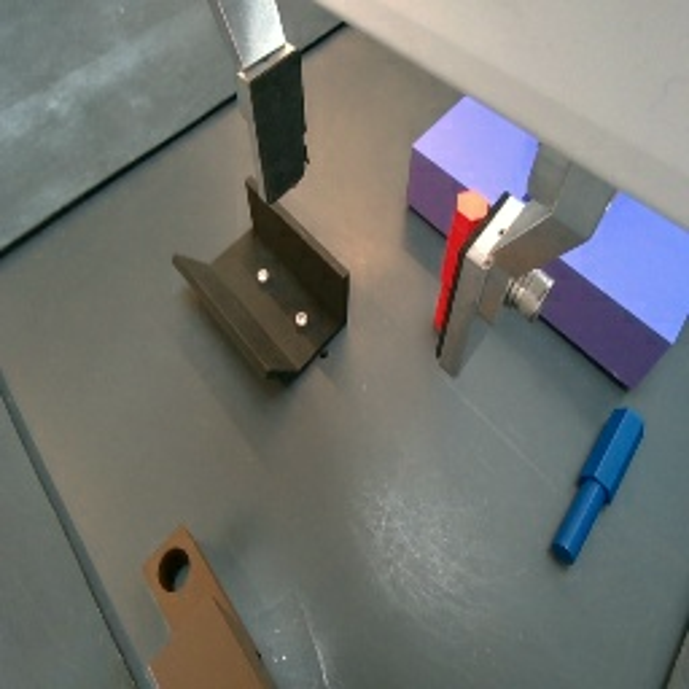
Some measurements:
how much further is the dark fixture located at <273, 294> than the surface at <114, 660> from the cam
Answer in millimetres. Roughly is fine. Spell it out.
Answer:
One hundred twenty millimetres.
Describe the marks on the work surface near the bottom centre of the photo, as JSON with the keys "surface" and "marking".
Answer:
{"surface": "grey work surface", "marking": "light scuffs and scratches"}
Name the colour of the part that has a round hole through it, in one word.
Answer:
Brown
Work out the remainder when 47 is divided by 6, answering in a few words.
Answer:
The remainder is 5
Camera-wise, the spot located at <472, 165> or the surface at <477, 491>, which is closer?
Answer:
The surface at <477, 491>.
Along the viewing direction, how far away is the surface at <450, 170>, in millimetres? Roughly is fine. Spell it out.
Answer:
Three hundred sixty-one millimetres.
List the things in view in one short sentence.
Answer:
There is a dark angled holder, a purple block, a red rod, a blue stepped peg, a brown piece with a hole and metal gripper fingers on a grey surface.
